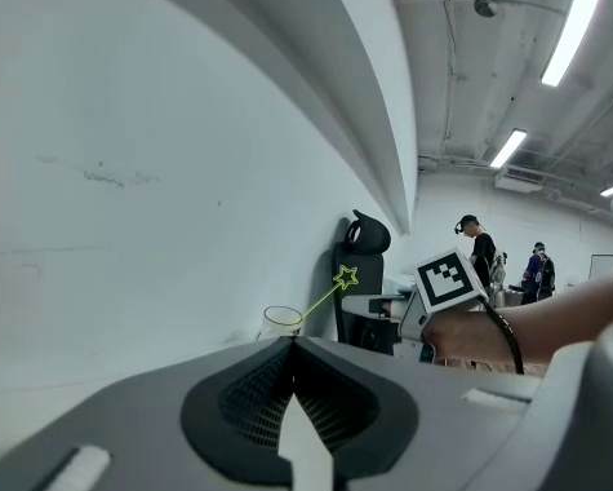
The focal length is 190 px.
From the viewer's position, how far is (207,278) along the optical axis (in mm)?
315

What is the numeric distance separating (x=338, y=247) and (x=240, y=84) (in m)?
0.547

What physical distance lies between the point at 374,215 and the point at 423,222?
12.468 ft

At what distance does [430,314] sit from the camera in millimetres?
205

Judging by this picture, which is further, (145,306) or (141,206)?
(145,306)

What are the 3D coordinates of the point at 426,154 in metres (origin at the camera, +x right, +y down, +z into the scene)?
(2.584, -1.912, 3.609)

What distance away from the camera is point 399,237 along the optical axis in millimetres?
3198

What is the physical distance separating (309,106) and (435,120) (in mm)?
3290

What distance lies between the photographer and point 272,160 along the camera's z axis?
0.398m

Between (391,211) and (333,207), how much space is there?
1.619 metres

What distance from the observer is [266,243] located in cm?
43.5

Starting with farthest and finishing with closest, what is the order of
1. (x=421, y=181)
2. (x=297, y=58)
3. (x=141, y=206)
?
1. (x=421, y=181)
2. (x=297, y=58)
3. (x=141, y=206)

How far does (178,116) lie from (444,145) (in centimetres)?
424.4

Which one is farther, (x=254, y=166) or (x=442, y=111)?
(x=442, y=111)

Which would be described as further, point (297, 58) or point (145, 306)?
point (297, 58)

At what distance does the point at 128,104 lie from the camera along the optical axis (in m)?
0.150

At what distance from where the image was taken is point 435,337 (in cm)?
20.7

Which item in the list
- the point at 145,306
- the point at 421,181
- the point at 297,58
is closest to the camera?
the point at 145,306

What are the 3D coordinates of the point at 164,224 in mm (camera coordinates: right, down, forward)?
(-201, -30, 235)

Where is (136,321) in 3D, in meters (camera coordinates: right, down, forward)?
(-0.245, 0.113, 0.213)

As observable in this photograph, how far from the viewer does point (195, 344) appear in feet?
1.018

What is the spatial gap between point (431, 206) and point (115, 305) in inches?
209.26

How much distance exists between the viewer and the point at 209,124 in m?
0.256
